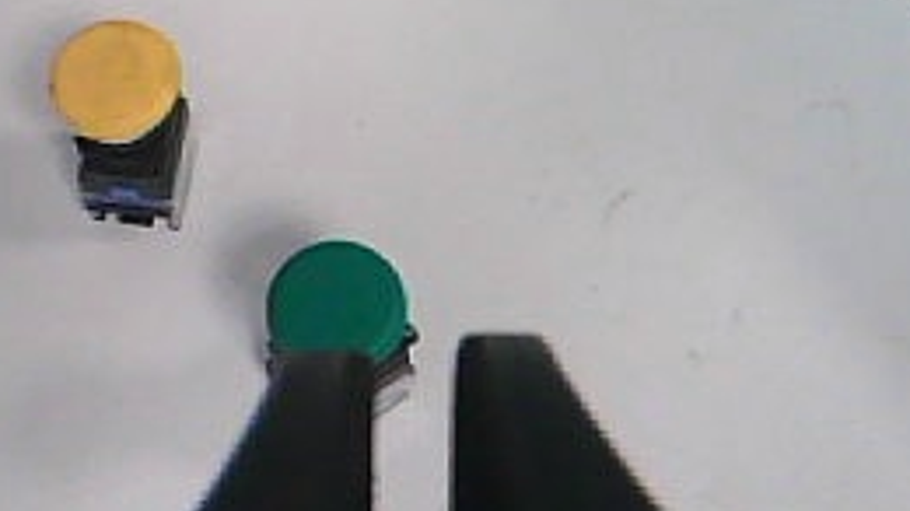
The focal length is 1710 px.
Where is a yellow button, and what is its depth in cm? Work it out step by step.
Location: (120, 64)
Edges: (50, 82), (180, 82)
Size in the image = 180 - 50 = 130 px
Physical size ~ 3.7 cm
Depth = focal length * physical size / size in the image = 1710 * 3.7 / 130 = 48.7 cm
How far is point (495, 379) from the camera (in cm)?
10.8
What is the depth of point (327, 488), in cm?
9.2
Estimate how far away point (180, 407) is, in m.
0.53
